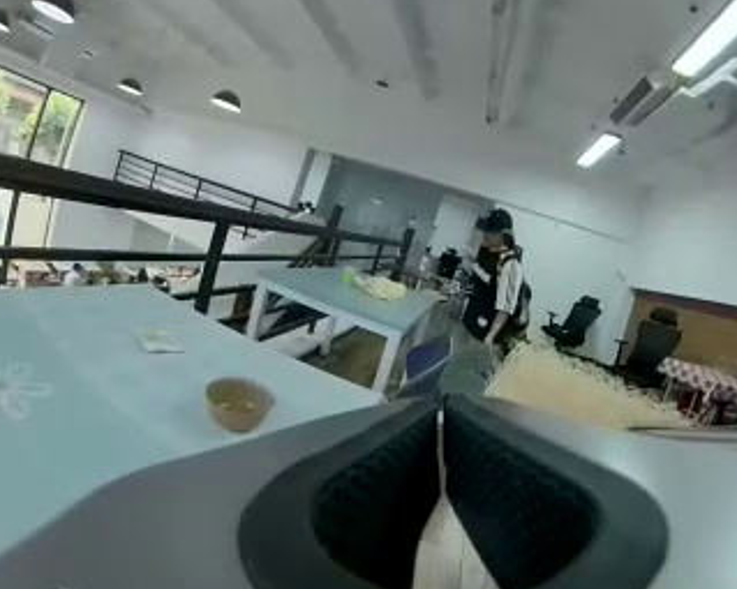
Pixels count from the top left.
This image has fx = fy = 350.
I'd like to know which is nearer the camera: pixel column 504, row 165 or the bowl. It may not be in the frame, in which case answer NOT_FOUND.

The bowl is closer to the camera.

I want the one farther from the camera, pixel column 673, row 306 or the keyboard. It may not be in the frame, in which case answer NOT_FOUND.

NOT_FOUND

